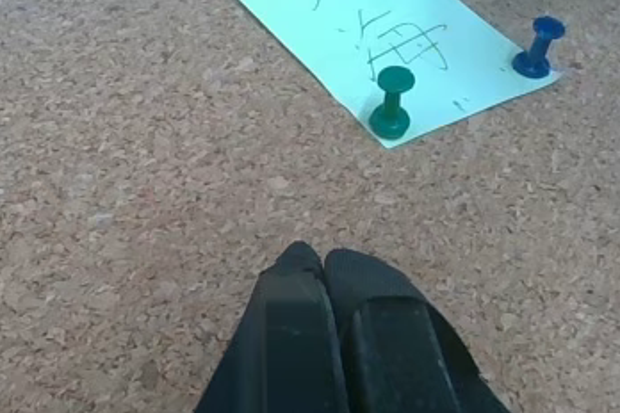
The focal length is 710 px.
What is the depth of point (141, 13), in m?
0.158
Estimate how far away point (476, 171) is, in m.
0.131
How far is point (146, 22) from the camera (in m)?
0.156
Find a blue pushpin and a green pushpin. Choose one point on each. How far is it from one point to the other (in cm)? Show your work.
Blue pushpin: pixel (530, 63), depth ≈ 15.2 cm
Green pushpin: pixel (387, 121), depth ≈ 13.4 cm
Gap across the image ≈ 3.7 cm
Depth gap = 15.2 - 13.4 = 1.8 cm
Straight-line distance = √(gap across the image² + depth gap²) = √(3.7² + 1.8²) = 4.1 cm
